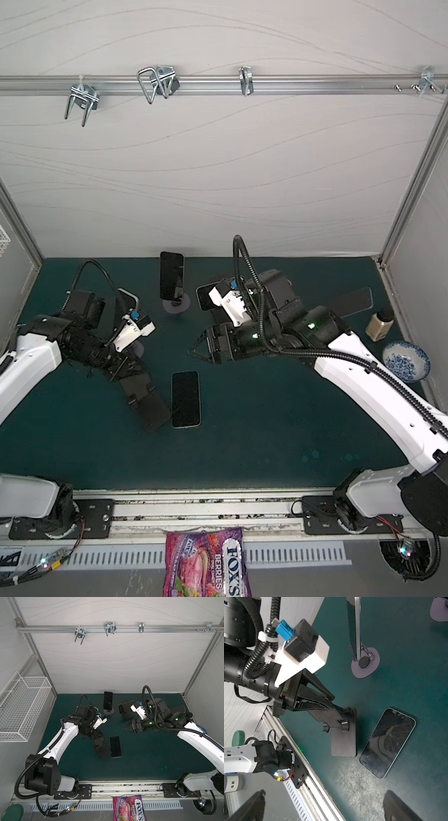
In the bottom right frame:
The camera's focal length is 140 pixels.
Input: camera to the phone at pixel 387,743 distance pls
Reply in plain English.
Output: About 12.7 inches from the camera.
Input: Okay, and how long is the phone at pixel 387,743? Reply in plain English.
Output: It's 5.8 inches long.
